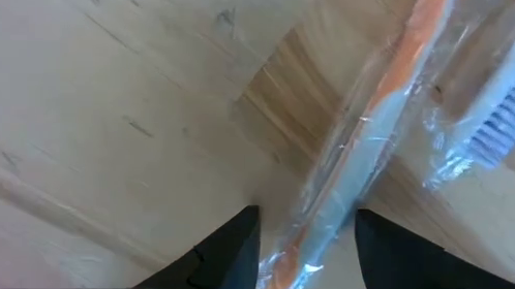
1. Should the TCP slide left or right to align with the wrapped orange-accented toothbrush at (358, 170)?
Right.
